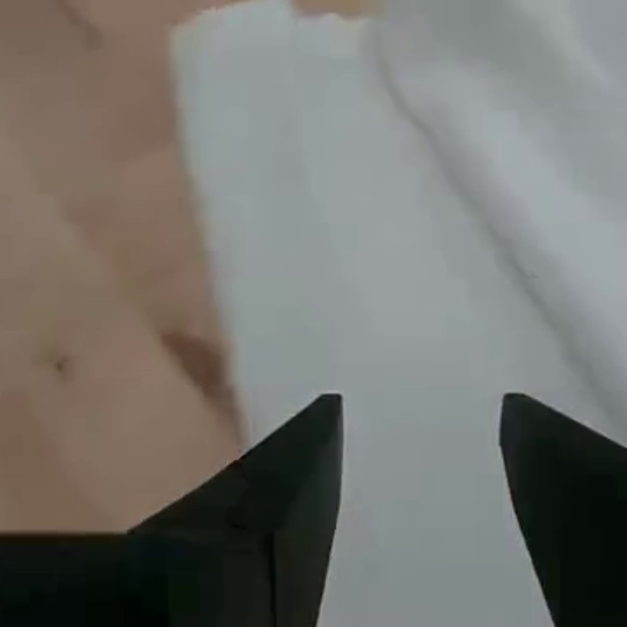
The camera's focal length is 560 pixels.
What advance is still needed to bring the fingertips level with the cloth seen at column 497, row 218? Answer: About 9.9 cm.
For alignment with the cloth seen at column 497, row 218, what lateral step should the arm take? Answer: Right by 3.5 cm.
